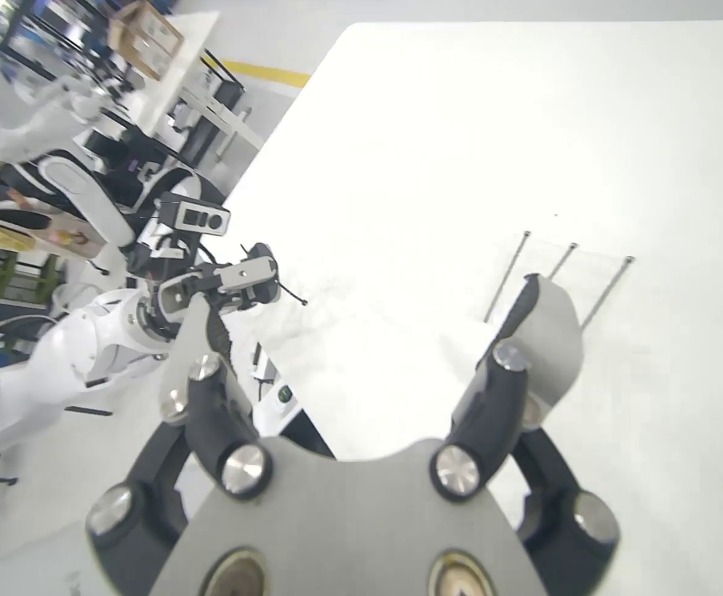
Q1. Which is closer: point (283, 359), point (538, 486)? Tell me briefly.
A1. In the depth comparison of point (283, 359) and point (538, 486), the closer one is point (538, 486).

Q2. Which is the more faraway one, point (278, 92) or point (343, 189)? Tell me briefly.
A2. Between point (278, 92) and point (343, 189), the more distant from the lens is point (278, 92).

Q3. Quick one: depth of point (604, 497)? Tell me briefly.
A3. Seen from the camera, point (604, 497) lies at a depth of 0.216 metres.

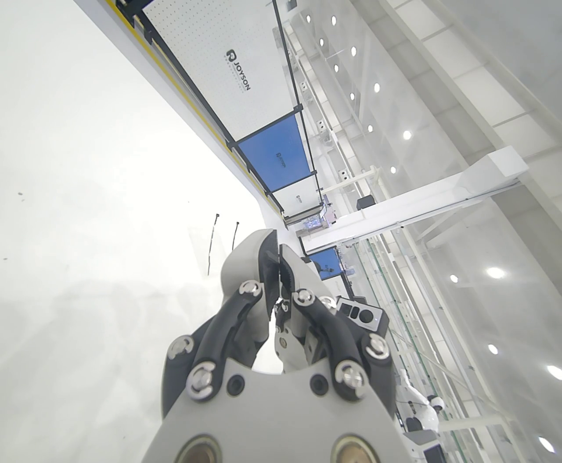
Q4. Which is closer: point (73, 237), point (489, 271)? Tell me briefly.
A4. In the depth comparison of point (73, 237) and point (489, 271), the closer one is point (73, 237).

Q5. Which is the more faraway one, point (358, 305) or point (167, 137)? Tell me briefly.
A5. Between point (358, 305) and point (167, 137), the more distant from the lens is point (167, 137).

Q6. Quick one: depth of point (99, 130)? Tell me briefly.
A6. Seen from the camera, point (99, 130) lies at a depth of 0.213 metres.

